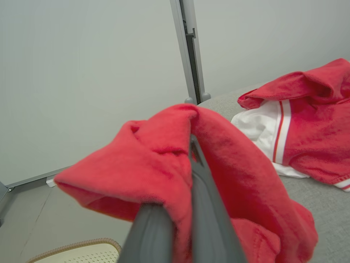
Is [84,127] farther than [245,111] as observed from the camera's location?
Yes

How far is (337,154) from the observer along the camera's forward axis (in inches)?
7.61

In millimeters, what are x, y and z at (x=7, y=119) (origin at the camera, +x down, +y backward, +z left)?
(-45, -674, 629)

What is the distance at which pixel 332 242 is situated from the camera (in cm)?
16.4

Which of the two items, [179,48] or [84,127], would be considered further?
[84,127]

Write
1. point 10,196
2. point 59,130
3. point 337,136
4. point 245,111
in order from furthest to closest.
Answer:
point 10,196, point 59,130, point 245,111, point 337,136

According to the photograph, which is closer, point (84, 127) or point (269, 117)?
point (269, 117)

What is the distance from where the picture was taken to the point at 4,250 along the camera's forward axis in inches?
25.38

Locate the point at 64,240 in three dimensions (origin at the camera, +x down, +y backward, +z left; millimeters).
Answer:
(383, -627, 387)

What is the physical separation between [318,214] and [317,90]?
148 mm

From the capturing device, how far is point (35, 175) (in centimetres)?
83.7

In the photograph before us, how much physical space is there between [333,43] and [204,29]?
0.604m

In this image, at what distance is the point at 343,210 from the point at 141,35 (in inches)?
26.14

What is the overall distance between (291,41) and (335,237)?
2.548 feet

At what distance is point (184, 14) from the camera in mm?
599

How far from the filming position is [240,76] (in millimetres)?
748

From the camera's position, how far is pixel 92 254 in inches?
18.05

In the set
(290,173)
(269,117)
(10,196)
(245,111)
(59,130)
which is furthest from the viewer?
(10,196)

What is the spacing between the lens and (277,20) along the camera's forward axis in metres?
0.637

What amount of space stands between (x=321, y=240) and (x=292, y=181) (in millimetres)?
71

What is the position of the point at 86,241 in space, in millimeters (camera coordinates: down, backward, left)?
(271, -440, 218)

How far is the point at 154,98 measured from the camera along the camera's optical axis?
0.738 meters

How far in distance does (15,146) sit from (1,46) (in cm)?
39.5
